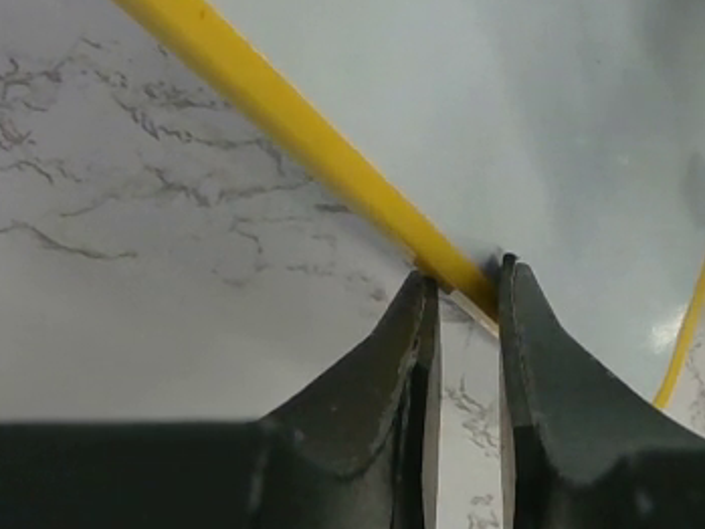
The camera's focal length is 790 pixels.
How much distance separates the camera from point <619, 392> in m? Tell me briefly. Around 0.092 m.
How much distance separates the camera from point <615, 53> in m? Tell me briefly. Around 0.166 m.
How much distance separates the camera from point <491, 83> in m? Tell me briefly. Around 0.137 m.
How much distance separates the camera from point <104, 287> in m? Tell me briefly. Around 0.216 m.
